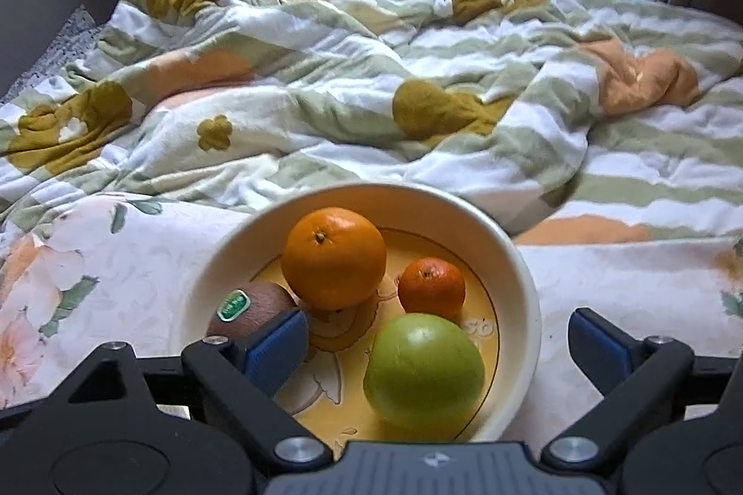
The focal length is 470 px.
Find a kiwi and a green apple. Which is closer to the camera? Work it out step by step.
Kiwi: pixel (266, 298), depth: about 22.1 cm
Green apple: pixel (422, 382), depth: about 17.9 cm
Compare the depths: 17.9 < 22.1
Closer to the camera: green apple
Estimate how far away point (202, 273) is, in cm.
24.9
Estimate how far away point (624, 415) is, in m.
0.065
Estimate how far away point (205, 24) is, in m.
0.819
